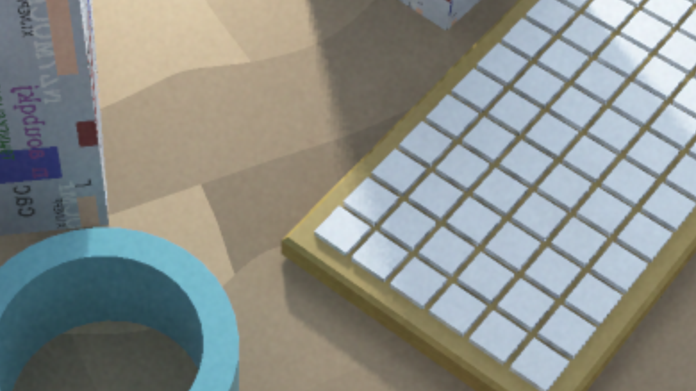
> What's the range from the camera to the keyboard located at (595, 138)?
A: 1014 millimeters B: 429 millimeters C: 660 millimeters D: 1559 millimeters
C
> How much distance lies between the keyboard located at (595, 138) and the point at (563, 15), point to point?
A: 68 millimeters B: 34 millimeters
A
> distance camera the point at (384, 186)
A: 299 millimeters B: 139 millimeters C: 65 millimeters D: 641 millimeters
D
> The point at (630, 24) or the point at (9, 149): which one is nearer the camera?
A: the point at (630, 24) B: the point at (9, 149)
B
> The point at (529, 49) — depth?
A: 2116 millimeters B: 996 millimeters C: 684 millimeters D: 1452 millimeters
C
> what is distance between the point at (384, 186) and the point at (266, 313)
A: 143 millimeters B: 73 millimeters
B
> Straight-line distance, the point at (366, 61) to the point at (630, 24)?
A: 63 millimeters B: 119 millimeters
B
